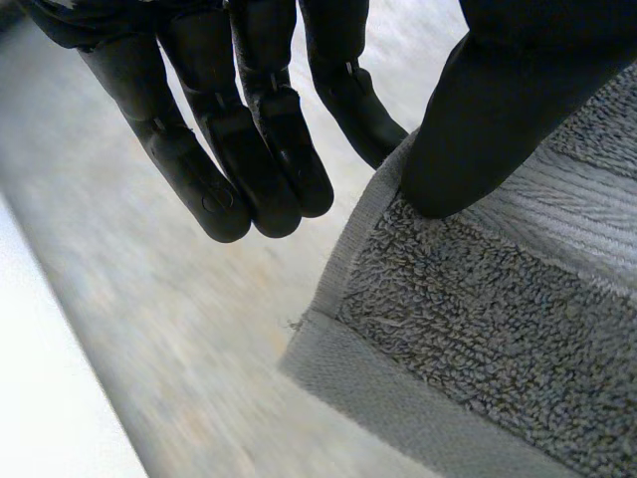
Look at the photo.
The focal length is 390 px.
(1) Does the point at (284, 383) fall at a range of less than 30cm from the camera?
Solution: no
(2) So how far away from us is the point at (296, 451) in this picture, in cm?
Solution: 45.5cm
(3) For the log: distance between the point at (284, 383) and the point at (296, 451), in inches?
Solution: 3.0in
